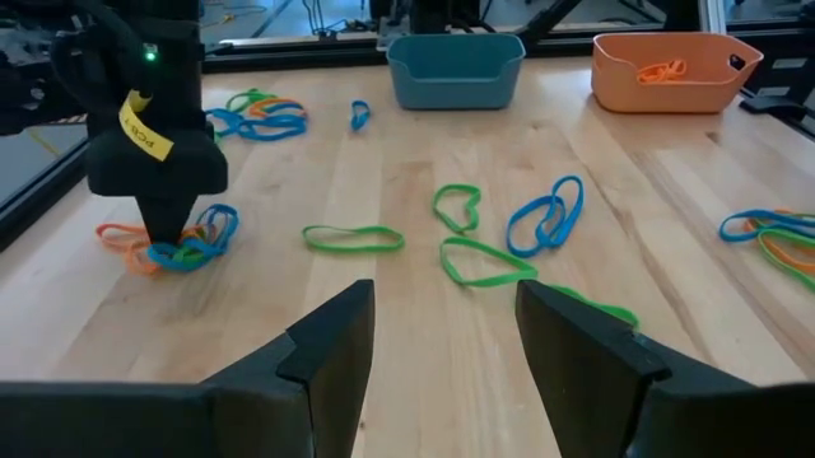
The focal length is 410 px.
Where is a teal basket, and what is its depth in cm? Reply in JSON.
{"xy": [453, 70], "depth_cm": 53.3}
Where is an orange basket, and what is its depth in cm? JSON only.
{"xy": [671, 71], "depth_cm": 48.0}
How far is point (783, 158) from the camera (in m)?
0.379
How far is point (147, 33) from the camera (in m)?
0.226
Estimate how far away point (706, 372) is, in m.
0.062
